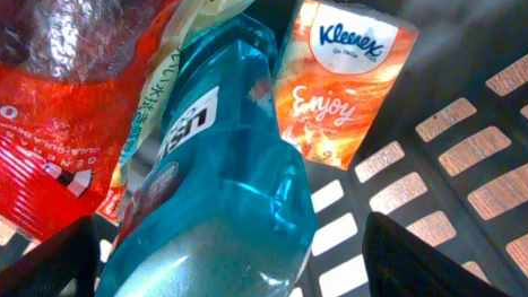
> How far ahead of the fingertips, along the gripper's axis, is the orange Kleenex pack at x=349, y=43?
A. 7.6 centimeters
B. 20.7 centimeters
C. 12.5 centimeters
A. 7.6 centimeters
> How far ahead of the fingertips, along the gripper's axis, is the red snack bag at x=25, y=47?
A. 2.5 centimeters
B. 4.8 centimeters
A. 2.5 centimeters
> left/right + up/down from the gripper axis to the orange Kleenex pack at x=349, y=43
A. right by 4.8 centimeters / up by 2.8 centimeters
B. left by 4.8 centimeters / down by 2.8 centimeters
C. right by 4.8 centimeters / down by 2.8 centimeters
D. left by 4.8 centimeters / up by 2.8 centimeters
A. right by 4.8 centimeters / up by 2.8 centimeters
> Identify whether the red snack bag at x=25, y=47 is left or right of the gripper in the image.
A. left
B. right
A. left
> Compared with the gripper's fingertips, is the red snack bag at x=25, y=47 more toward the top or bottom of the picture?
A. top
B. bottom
A. top
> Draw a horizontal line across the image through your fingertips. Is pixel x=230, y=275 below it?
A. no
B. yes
B. yes
